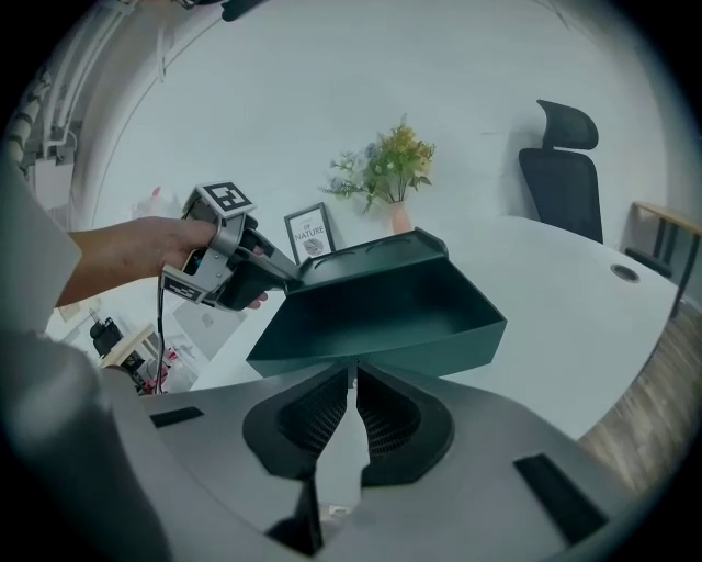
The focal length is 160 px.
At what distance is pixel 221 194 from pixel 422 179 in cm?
47.8

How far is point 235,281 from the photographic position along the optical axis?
8.21 inches

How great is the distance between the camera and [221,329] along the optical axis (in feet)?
2.08

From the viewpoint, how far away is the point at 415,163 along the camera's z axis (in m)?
0.33

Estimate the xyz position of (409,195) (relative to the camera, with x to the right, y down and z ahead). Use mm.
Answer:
(190, -280, 493)

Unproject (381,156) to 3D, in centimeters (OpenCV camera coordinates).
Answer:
(6.6, -27.9, 31.8)

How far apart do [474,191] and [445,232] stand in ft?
0.60

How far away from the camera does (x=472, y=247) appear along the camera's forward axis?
516mm

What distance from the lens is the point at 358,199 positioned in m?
0.51

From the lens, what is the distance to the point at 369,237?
0.57 m

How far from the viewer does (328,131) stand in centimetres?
41.9

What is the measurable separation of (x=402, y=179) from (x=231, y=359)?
552mm

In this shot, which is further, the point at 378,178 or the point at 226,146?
the point at 226,146

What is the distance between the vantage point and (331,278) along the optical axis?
24.0 cm

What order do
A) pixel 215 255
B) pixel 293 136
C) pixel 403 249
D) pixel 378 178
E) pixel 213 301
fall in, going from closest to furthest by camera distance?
pixel 215 255
pixel 213 301
pixel 403 249
pixel 378 178
pixel 293 136

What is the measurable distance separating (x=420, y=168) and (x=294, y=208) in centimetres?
41.7

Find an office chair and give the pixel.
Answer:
[563, 164]

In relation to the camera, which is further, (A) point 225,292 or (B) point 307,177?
(B) point 307,177
